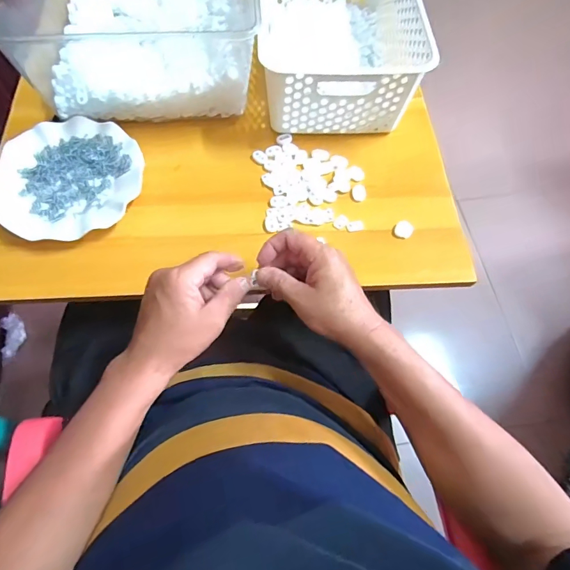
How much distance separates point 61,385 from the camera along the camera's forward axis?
46.3 cm

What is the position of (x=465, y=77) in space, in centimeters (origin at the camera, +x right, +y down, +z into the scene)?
(78.5, -91.0, 177.0)

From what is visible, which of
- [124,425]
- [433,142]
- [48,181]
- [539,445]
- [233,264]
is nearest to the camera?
[124,425]

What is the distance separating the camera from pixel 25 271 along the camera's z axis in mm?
451

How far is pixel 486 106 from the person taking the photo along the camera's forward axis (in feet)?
5.604

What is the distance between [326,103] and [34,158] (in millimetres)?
381

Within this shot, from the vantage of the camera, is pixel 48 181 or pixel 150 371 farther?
pixel 48 181

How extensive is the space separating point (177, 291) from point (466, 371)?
1016 millimetres

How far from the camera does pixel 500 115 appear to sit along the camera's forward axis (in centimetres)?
164.2

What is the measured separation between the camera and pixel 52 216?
0.475m

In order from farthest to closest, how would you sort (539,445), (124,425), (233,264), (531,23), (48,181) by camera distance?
(531,23) → (539,445) → (48,181) → (233,264) → (124,425)

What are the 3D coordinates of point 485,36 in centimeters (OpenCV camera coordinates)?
(82.1, -102.0, 166.4)

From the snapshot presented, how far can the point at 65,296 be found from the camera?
45.4 centimetres

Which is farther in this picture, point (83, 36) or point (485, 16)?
point (485, 16)

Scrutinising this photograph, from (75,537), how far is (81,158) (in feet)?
1.396

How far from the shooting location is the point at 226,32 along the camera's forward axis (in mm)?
566

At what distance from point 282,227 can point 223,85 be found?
0.632 feet

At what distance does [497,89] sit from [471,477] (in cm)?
187.5

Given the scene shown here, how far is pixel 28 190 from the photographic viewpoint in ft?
1.599

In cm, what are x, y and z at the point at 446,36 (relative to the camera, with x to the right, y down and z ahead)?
(68.6, -106.2, 172.5)

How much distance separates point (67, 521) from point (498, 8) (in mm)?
2101

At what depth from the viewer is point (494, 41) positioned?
1675 millimetres

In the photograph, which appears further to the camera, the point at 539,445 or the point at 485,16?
the point at 485,16
